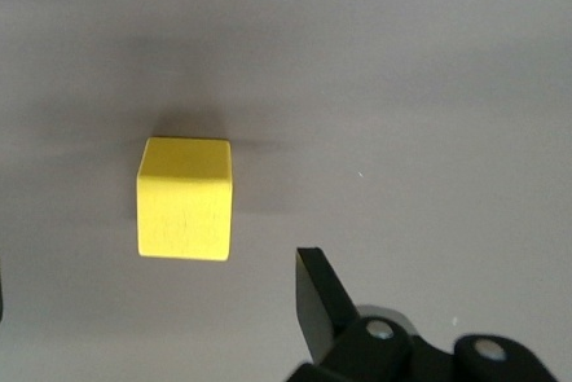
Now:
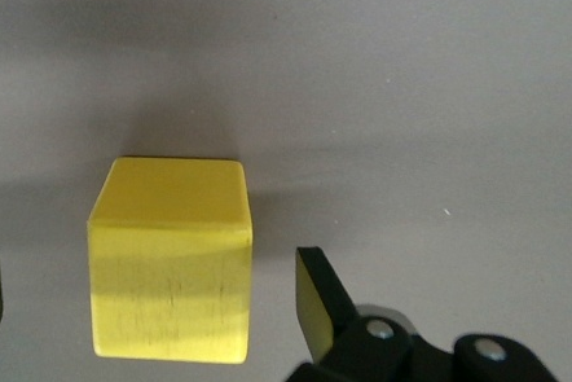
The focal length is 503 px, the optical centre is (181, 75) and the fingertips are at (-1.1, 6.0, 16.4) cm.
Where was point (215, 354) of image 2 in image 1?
[210, 253]
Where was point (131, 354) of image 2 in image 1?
[160, 253]
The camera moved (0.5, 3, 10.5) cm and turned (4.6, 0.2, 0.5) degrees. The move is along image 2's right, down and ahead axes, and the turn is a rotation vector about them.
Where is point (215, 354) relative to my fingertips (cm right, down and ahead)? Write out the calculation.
Same point in image 1: (210, 253)
Lens distortion: small
Corrected for the turn = (210, 253) rotated by (-4.6, -0.2, -0.5) degrees = (211, 300)
Parallax in y = 300 - 354 = -54 px
Pixels from centre = 300 - 75 = 225 px
Depth = (focal length * move down - pixels from centre * move ahead) / parallax = (503 * 3 - 225 * 10.5) / (-54) = (1509 - 2362.5) / (-54) = -853.5 / (-54) = 15.8 cm
Right of the camera = (x - centre x) * depth / focal length = (215 - 181) * 15.8 / 503 = 1.1 cm
Down from the camera = (y - centre y) * depth / focal length = (354 - 75) * 15.8 / 503 = 8.8 cm
Offset = (right, down, depth) - fingertips = (1.1, 8.8, 15.8) - (-1.1, 6.0, 16.4) = (2.2, 2.8, -0.6) cm
Would the fingertips close on that exact spot? no
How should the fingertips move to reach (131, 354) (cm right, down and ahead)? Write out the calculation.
Same point in image 1: (160, 253)
Lens distortion: small
Corrected for the turn = (160, 253) rotated by (-4.6, -0.2, -0.5) degrees = (159, 300)
Parallax in y = 300 - 354 = -54 px
Pixels from centre = 300 - 75 = 225 px
Depth = (focal length * move down - pixels from centre * move ahead) / parallax = (503 * 3 - 225 * 10.5) / (-54) = (1509 - 2362.5) / (-54) = -853.5 / (-54) = 15.8 cm
Right of the camera = (x - centre x) * depth / focal length = (131 - 181) * 15.8 / 503 = -1.6 cm
Down from the camera = (y - centre y) * depth / focal length = (354 - 75) * 15.8 / 503 = 8.8 cm
Offset = (right, down, depth) - fingertips = (-1.6, 8.8, 15.8) - (-1.1, 6.0, 16.4) = (-0.5, 2.8, -0.6) cm
Would the fingertips close on that exact spot? no
